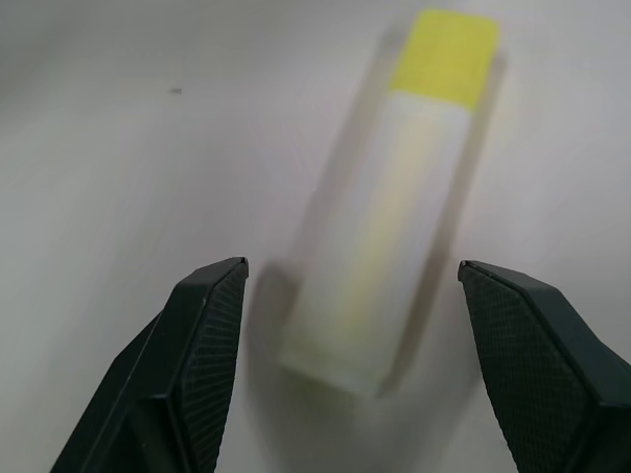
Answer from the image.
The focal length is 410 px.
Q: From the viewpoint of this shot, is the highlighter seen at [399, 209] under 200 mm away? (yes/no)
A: yes
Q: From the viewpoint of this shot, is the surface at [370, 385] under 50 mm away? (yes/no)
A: no
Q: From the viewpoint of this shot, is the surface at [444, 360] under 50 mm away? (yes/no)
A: no
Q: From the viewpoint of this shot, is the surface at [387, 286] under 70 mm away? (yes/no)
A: no
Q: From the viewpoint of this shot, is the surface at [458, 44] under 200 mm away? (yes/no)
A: yes
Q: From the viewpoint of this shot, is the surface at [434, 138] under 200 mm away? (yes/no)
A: yes
